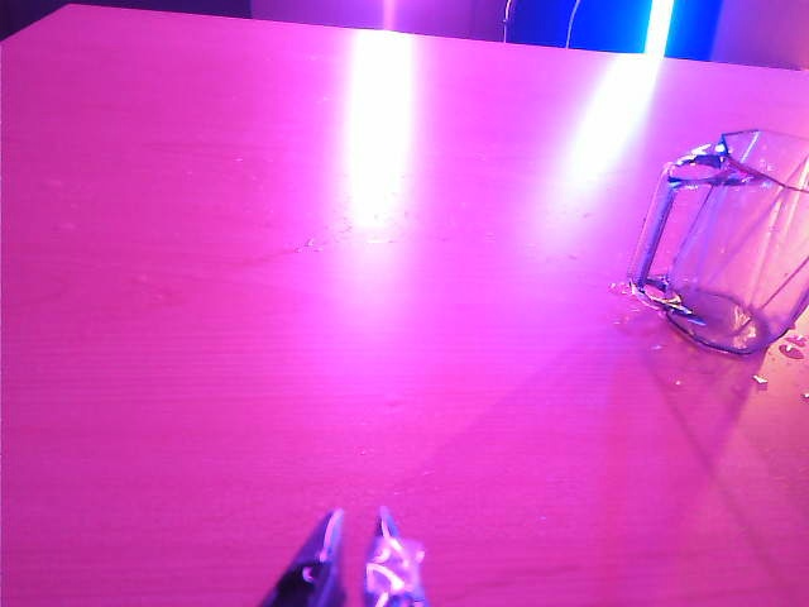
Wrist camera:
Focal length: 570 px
<question>depth from camera for the mug</question>
<answer>0.294 m</answer>
<question>How much lateral travel brings the tool tip in line with the mug?</question>
<answer>Right 0.168 m</answer>
